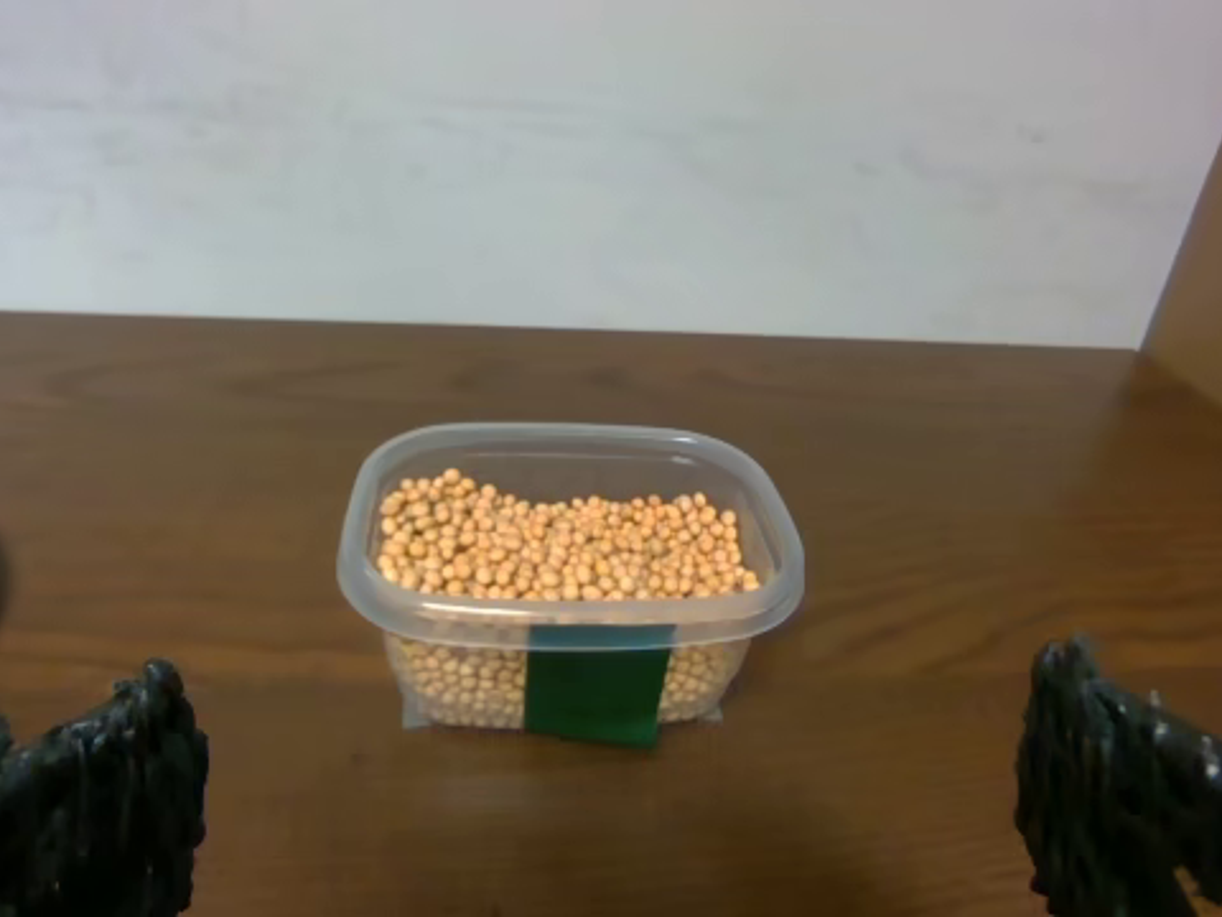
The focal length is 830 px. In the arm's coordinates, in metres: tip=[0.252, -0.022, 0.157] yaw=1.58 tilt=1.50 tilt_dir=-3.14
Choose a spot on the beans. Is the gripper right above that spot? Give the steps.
Beans: pixel (561, 541)
Going straight down, the gripper lands: below the image
Error right in the image ≈ -0.007 m
Error up in the image ≈ 0.182 m
Image right, in the arm's axes = (cos(yaw), sin(yaw)) = (cos(1.58), sin(1.58)) = (-0.009, 1.000)
Image up, in the arm's axes = (-sin(yaw), cos(yaw)) = (-1.000, -0.009)
Move = error right × image right + error up × image up = -0.007 × (-0.009, 1.000) + 0.182 × (-1.000, -0.009) = (-0.182, -0.009) m
Target = tip + move = (0.252, -0.022) + (-0.182, -0.009) = (0.070, -0.031) m
Distance to move = √((-0.182)² + (-0.009)²) = 0.182 m
Lined up (within 0.02 m)? 0.182 ≥ 0.02, so no
